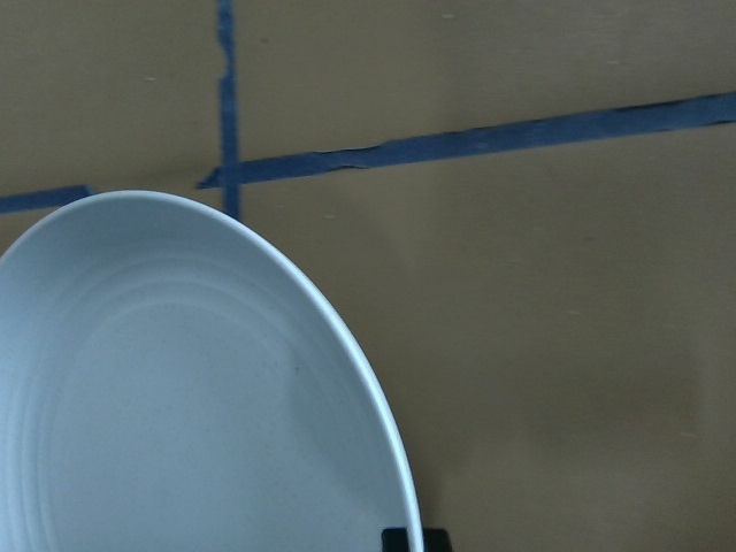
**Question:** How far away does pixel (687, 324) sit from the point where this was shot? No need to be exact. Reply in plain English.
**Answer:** Maybe 17 centimetres.

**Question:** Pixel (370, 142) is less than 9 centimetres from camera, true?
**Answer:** no

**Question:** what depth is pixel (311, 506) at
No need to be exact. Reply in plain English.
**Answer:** It's roughly 18 centimetres from the lens.

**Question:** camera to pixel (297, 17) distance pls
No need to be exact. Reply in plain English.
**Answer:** It's 22 centimetres away.

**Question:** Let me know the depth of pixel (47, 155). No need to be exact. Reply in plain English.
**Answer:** Approximately 26 centimetres.

